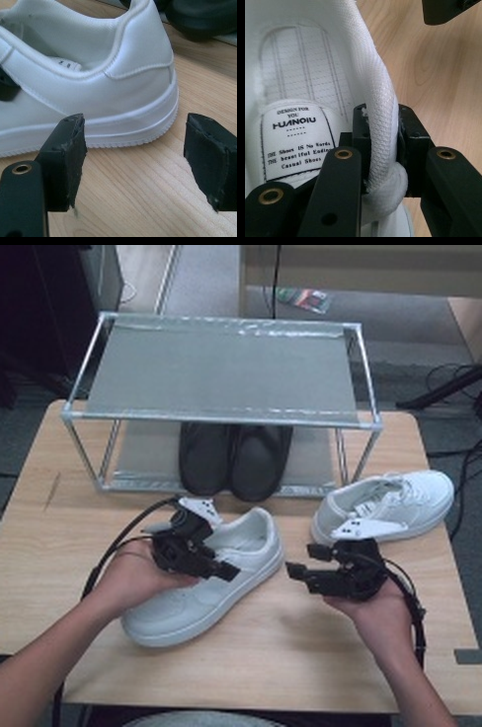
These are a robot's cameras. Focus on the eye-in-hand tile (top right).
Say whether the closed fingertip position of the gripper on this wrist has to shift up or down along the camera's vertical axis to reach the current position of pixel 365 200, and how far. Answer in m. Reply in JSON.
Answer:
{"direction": "down", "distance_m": 0.028}

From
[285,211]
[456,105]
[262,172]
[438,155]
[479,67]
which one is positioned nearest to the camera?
[285,211]

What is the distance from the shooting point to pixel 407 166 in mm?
83

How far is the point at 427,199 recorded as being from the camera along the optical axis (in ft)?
0.252

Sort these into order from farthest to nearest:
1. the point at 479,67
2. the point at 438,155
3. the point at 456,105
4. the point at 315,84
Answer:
the point at 479,67 → the point at 456,105 → the point at 315,84 → the point at 438,155

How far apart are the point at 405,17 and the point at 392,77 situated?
88mm

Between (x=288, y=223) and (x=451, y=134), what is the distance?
201 millimetres

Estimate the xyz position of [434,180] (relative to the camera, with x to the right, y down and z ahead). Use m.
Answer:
(0.022, 0.019, 0.068)

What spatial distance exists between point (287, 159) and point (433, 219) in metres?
0.067

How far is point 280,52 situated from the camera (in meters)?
0.144

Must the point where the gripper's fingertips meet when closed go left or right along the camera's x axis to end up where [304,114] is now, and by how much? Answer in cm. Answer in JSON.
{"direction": "left", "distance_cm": 4.1}

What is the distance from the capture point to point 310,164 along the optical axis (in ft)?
0.325

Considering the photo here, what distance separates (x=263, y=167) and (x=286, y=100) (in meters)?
0.045

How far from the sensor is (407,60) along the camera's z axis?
0.232m

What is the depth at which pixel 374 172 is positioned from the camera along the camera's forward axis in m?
0.080

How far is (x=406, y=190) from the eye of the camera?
0.083m

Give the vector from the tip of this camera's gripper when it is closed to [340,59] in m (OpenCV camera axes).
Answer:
(-0.024, -0.043, 0.037)

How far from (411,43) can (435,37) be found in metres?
0.041

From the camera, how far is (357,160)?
7.1 centimetres

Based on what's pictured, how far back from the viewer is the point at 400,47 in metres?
0.235

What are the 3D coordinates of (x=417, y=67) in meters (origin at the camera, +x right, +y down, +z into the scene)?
(0.058, -0.055, 0.234)

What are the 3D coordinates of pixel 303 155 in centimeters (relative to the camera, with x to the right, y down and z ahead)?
(-2.8, 1.8, 10.1)

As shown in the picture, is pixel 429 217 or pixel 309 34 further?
pixel 309 34

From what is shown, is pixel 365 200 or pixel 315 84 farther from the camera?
pixel 315 84

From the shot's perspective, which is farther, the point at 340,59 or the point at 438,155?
the point at 340,59

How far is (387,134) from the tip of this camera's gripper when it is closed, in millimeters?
29

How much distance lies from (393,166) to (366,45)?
53 mm
